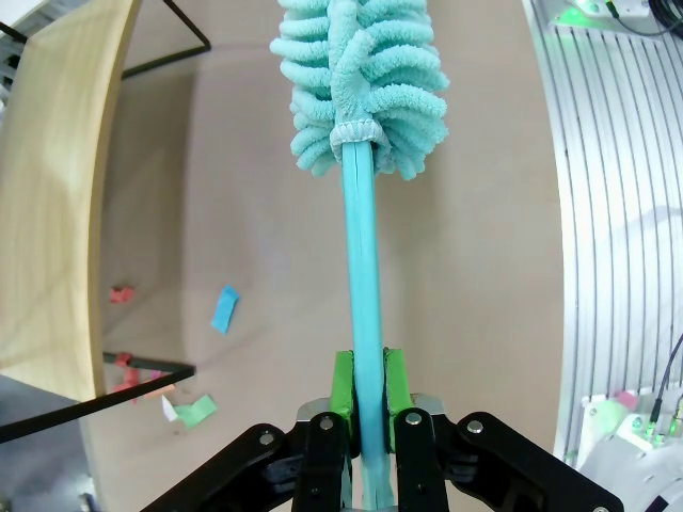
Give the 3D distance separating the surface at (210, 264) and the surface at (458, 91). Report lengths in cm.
32.6
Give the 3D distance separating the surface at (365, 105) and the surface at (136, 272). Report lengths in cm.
41.4
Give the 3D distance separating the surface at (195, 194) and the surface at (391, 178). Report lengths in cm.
22.0
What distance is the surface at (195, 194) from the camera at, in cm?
41.6
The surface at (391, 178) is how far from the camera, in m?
0.379
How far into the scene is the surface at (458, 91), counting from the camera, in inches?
14.6
